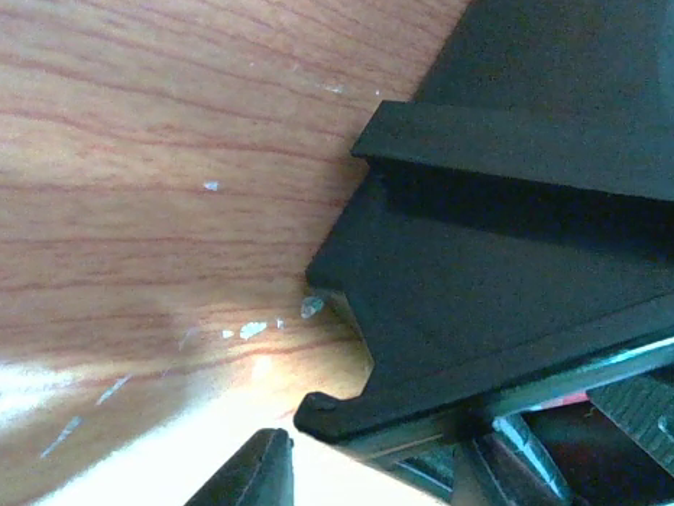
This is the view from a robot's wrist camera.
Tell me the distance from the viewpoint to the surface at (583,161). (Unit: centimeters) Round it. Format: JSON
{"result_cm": 9}
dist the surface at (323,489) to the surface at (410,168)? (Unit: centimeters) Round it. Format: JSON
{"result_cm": 8}
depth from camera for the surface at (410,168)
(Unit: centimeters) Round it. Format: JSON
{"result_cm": 11}
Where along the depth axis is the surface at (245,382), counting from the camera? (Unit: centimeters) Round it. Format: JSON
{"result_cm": 11}
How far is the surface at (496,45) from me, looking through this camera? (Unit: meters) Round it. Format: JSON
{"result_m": 0.12}
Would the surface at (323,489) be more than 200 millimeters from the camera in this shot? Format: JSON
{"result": false}
